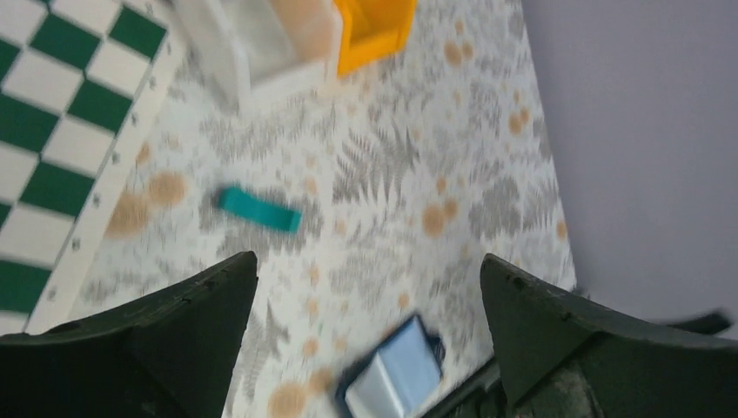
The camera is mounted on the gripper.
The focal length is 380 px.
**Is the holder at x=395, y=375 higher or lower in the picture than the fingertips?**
lower

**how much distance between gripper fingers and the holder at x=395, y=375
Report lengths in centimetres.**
34.8 cm

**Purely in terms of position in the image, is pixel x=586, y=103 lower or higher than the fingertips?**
higher

